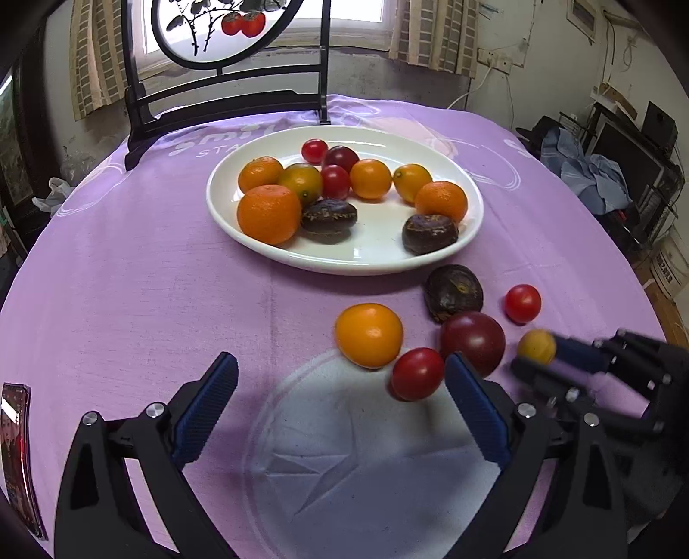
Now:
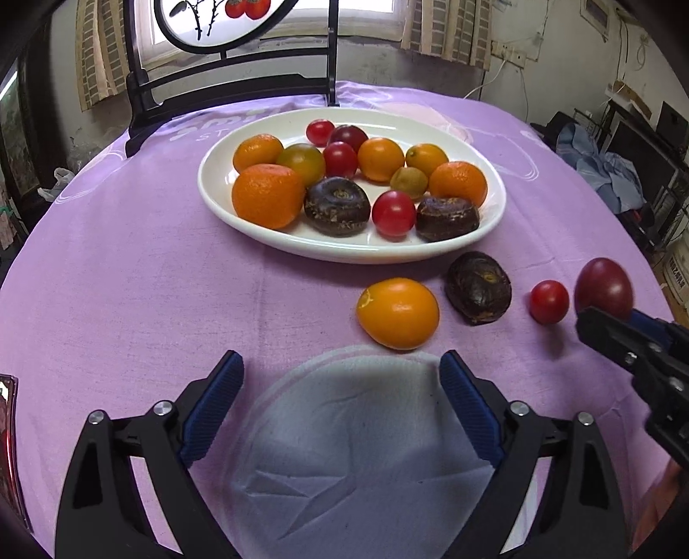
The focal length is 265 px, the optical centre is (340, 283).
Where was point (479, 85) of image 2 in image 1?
[465, 93]
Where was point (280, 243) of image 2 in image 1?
[284, 259]
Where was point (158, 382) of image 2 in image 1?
[181, 382]
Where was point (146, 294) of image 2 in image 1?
[163, 305]
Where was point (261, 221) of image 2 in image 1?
[265, 238]
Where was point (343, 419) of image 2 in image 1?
[346, 405]
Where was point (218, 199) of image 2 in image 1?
[225, 217]
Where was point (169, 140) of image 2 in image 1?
[168, 155]
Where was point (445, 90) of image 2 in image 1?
[432, 98]
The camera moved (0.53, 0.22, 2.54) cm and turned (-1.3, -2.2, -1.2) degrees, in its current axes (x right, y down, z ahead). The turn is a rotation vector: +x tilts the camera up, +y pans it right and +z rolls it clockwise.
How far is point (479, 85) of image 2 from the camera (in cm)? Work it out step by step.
Same point in image 1: (465, 93)
Lens distortion: too large to triangulate
Depth by eye ≈ 75.6 cm
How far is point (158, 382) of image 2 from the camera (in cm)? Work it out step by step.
Same point in image 1: (181, 382)
Lens distortion: too large to triangulate
Depth by eye ≈ 11.0 cm
